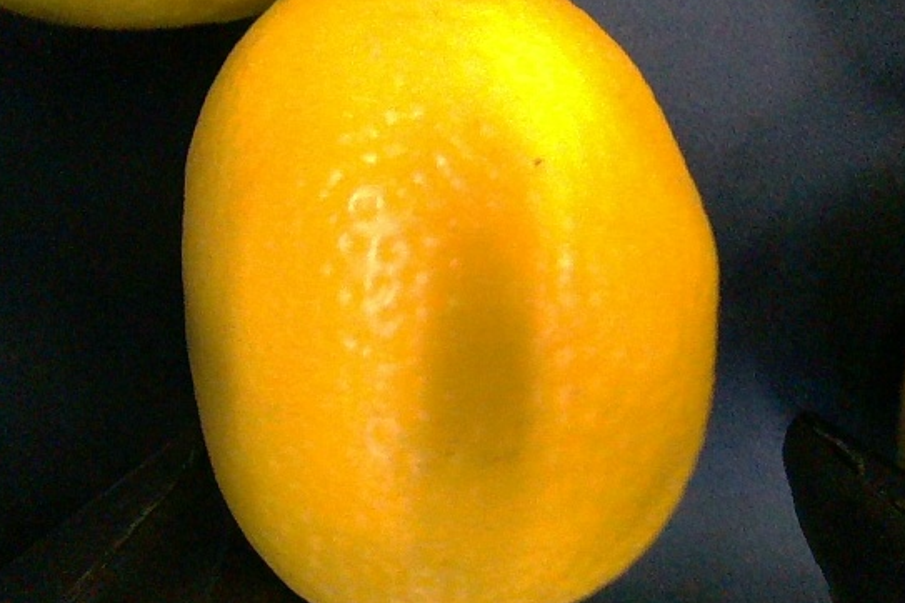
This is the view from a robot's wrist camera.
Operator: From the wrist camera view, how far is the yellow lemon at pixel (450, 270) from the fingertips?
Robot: 48 millimetres
